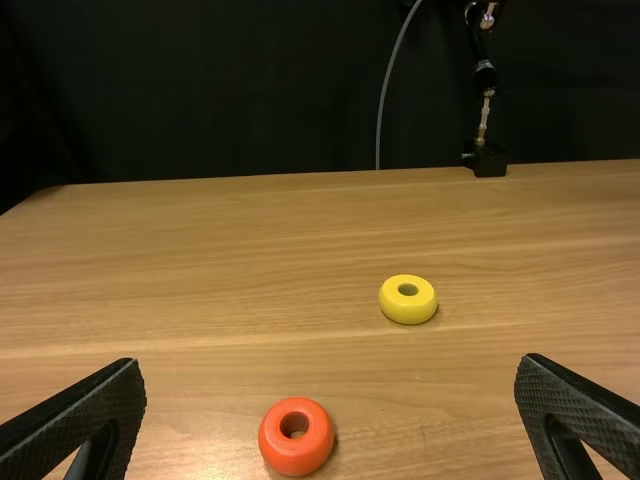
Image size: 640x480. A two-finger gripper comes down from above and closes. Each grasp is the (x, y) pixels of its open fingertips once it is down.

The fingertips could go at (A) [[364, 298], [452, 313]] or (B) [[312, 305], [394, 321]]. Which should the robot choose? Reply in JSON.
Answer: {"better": "A", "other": "finger_hits_object"}

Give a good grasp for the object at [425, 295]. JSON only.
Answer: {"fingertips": [[365, 300], [449, 311]]}

